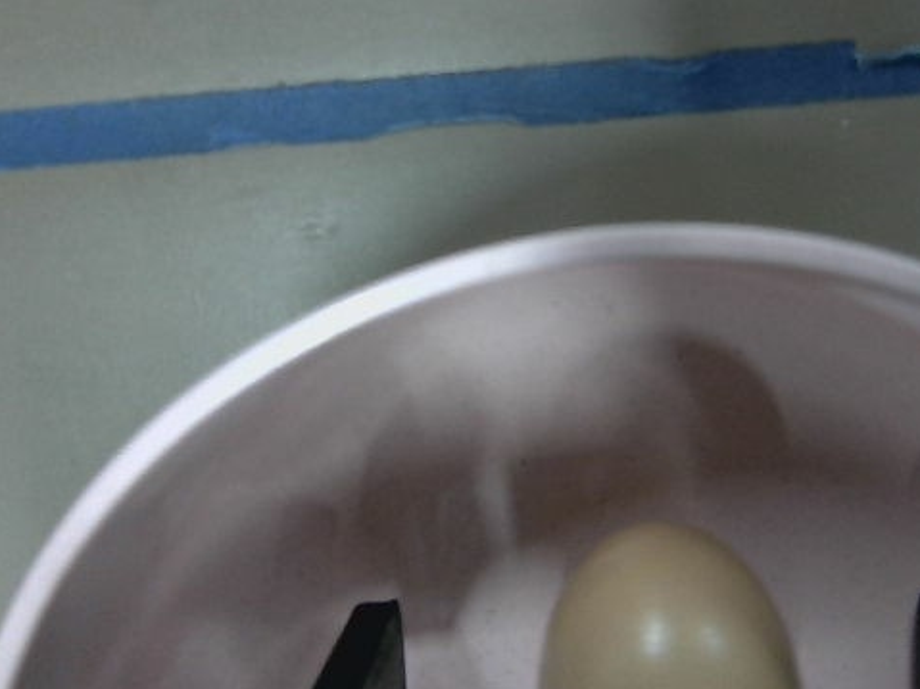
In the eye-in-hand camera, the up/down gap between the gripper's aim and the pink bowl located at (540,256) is 6.7 centimetres up.
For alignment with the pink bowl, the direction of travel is left.
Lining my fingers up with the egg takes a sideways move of 0.3 centimetres to the right.
